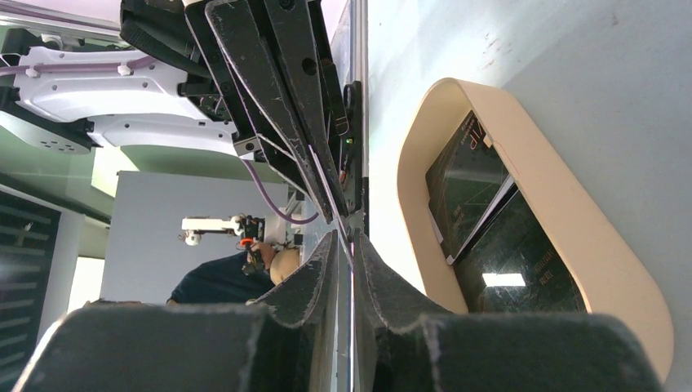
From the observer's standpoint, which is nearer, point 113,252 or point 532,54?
point 532,54

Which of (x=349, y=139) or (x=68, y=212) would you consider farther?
(x=68, y=212)

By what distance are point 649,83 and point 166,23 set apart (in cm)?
27.3

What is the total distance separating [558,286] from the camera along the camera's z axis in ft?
0.495

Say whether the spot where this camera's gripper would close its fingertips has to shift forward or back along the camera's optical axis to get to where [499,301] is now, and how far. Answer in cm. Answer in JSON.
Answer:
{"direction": "forward", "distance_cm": 3.6}

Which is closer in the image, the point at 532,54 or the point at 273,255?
the point at 532,54

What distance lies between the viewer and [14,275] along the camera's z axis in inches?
115.72

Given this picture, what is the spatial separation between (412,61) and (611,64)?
228mm

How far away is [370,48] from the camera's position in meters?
0.510

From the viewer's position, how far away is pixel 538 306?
0.160 meters

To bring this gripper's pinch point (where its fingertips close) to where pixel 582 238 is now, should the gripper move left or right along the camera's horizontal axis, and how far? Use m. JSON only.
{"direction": "right", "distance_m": 0.090}

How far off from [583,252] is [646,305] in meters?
0.026

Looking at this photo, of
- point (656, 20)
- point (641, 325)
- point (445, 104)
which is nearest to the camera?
point (641, 325)

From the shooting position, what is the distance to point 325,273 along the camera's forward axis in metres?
0.094

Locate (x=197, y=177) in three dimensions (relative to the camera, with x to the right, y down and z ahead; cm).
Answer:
(-93.8, -11.5, 217.7)

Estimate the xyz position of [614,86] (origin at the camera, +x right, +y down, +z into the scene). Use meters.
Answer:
(0.118, -0.048, 0.154)

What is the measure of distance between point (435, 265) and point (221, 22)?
0.185m

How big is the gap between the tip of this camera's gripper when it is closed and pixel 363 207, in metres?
0.333

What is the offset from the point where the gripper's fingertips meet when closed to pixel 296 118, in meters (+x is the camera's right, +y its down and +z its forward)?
(-0.025, -0.057, 0.032)

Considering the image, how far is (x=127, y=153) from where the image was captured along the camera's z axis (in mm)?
1980

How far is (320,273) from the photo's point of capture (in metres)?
0.094

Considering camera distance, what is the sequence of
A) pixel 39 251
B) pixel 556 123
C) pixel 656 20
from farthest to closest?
pixel 39 251
pixel 556 123
pixel 656 20

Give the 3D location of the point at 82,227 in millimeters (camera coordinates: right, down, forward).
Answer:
(-2708, 317, 3540)

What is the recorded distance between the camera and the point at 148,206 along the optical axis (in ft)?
6.744

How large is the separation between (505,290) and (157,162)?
2274 mm

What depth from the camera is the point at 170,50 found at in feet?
0.840

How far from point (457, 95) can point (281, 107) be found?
11.5 centimetres
